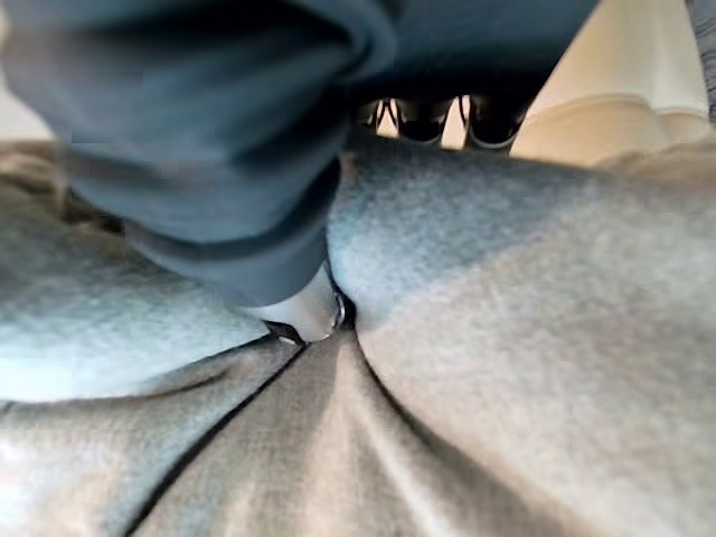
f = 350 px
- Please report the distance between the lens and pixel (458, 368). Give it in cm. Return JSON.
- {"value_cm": 7.5}
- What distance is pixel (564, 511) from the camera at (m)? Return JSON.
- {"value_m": 0.060}
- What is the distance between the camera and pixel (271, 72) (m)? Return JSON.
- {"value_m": 0.046}
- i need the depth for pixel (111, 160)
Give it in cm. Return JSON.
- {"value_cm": 5.0}
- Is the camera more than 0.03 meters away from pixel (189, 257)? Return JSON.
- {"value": true}
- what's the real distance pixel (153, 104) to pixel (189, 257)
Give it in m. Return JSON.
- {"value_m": 0.026}
